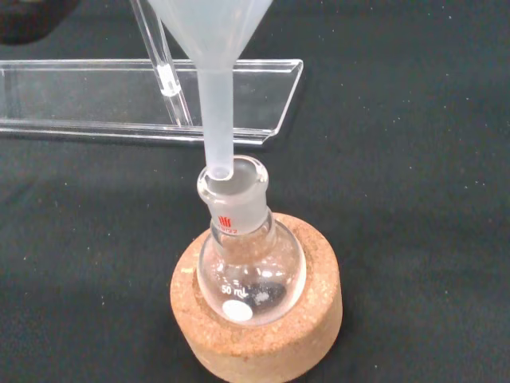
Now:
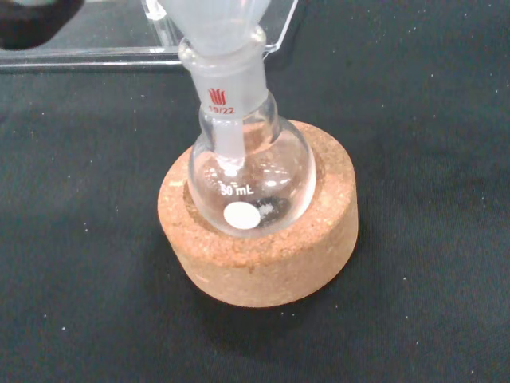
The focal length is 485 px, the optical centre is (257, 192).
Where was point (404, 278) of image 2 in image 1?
[375, 367]
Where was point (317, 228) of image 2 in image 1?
[303, 325]
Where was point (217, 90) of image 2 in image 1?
[224, 217]
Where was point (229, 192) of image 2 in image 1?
[228, 291]
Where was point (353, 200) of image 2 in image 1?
[336, 298]
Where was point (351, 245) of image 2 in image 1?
[335, 333]
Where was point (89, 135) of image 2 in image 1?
[107, 208]
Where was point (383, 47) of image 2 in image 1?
[370, 137]
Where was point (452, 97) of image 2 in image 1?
[426, 191]
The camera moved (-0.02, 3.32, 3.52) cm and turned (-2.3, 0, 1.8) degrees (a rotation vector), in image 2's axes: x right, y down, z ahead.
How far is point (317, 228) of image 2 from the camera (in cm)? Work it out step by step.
Match in image 1: (303, 325)
Lens distortion: small
Corrected for the turn = (303, 325) rotated by (2.3, 0, -1.8) degrees = (306, 303)
Parallax in y = 303 − 228 = 75 px
Pixels from centre = 303 − 192 = 111 px
Depth = (focal length × move down − pixels from centre × move ahead) / parallax = (485 × 3.32 − 111 × 3.52) / 75 = (1610.2 − 390.72) / 75 = 1219.48 / 75 = 16.3 cm
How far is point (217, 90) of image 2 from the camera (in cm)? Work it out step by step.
Match in image 1: (224, 217)
Lens distortion: small
Corrected for the turn = (224, 217) rotated by (2.3, 0, -1.8) degrees = (225, 199)
Parallax in y = 199 − 90 = 109 px
Pixels from centre = 199 − 192 = 7 px
Depth = (focal length × move down − pixels from centre × move ahead) / parallax = (485 × 3.32 − 7 × 3.52) / 109 = (1610.2 − 24.64) / 109 = 1585.56 / 109 = 14.5 cm
